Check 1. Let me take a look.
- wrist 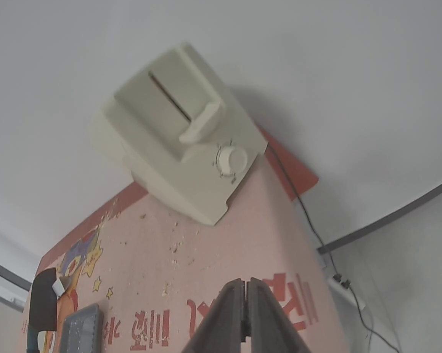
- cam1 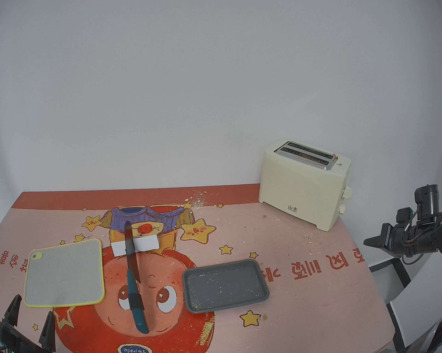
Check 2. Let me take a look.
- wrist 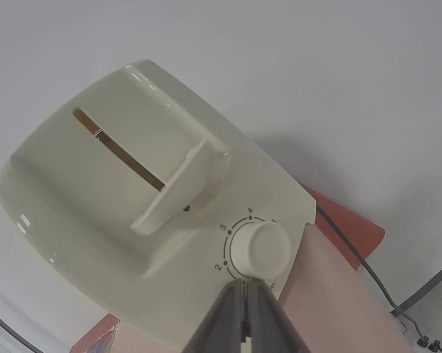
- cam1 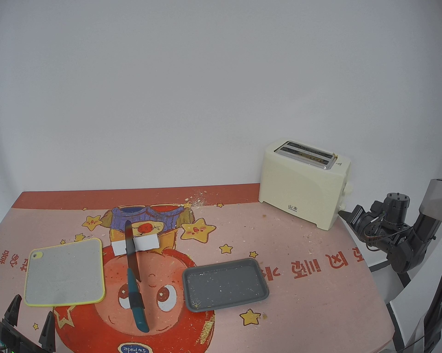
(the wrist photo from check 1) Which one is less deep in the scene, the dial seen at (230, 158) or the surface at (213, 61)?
the dial seen at (230, 158)

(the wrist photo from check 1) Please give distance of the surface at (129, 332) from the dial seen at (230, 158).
23.5 centimeters

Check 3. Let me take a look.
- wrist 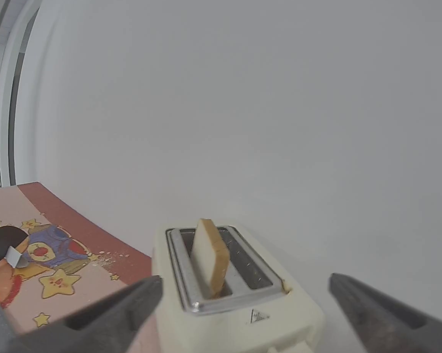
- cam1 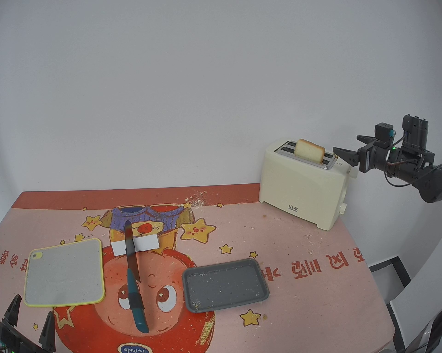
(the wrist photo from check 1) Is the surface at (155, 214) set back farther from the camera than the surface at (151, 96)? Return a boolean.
true

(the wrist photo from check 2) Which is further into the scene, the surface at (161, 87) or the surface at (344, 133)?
the surface at (344, 133)

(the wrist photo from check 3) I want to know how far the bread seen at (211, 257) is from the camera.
16.9 centimeters

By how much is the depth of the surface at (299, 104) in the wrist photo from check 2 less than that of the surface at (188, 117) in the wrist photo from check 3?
8.2 centimeters

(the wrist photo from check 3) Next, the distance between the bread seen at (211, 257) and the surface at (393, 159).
23.2 centimeters

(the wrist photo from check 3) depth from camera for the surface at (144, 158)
38.5 centimeters

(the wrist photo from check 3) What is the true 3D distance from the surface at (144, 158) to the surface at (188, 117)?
13.0 centimeters

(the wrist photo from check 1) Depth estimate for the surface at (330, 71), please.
30.2 centimeters

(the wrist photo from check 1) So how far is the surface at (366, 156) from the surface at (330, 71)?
25.8 centimeters

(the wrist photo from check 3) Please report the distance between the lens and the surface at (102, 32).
46.6 centimeters

